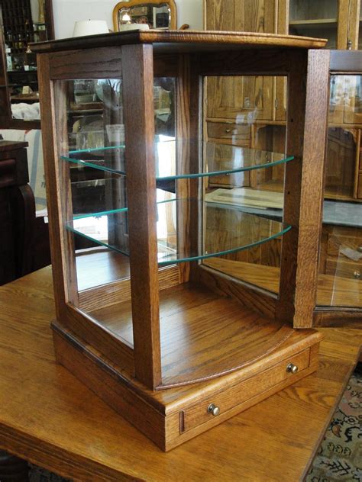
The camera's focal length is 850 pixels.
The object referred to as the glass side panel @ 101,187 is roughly 0.53 meters long.
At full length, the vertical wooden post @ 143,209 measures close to 0.52 meters.
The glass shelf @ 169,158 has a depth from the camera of 1.67 meters.
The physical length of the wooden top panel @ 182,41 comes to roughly 0.45 meters.
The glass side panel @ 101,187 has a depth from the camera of 1.59 meters.
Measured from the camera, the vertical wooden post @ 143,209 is 1.31 meters away.
